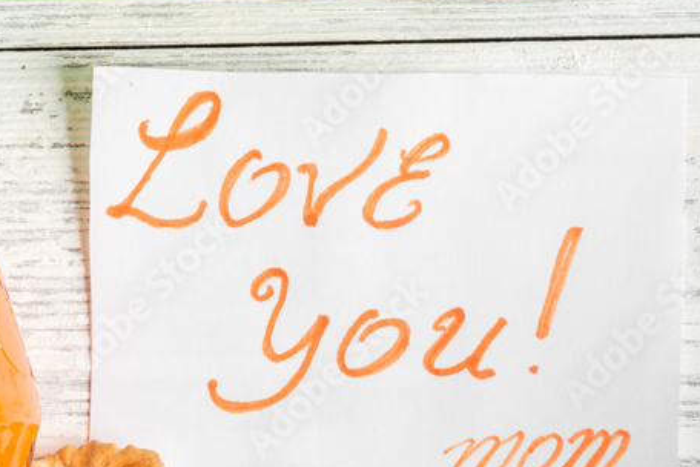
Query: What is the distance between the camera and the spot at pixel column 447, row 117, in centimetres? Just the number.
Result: 30.4
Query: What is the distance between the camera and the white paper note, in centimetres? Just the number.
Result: 30.4
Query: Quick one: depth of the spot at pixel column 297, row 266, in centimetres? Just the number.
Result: 30.5
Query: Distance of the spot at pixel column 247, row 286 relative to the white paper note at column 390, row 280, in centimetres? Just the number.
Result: 2.8
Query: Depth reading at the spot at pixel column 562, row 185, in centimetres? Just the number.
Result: 30.5
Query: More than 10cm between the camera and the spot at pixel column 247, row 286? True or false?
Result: true
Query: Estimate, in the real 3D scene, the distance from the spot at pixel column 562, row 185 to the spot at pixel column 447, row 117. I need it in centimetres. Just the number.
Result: 2.7
